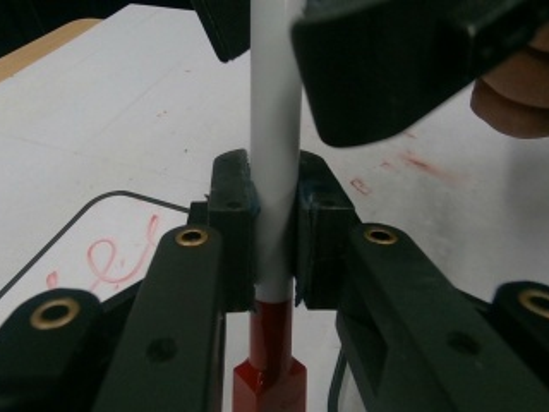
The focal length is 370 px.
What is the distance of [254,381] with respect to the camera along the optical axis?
0.300 feet

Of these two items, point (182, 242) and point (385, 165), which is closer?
point (182, 242)

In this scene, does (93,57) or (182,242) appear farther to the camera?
(93,57)

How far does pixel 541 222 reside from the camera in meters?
0.208

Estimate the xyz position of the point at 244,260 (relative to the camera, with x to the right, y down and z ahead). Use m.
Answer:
(-0.006, 0.011, 0.076)

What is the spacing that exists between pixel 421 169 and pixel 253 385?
0.189m

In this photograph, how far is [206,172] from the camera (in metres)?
0.239

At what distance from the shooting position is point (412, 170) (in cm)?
23.9

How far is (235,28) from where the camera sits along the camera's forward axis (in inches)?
3.63

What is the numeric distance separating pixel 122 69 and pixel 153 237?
0.754ft

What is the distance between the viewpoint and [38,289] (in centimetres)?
17.1

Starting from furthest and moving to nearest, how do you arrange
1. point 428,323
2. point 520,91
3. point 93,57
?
1. point 93,57
2. point 520,91
3. point 428,323

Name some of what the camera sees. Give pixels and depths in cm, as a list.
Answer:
- marker (273, 172): 8.0 cm

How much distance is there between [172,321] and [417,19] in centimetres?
5.9

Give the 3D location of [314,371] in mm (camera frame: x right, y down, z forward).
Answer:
(16, 65, 147)

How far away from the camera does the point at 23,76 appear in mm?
343

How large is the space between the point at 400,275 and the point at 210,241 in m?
0.034

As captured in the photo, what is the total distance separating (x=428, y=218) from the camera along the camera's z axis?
0.210m
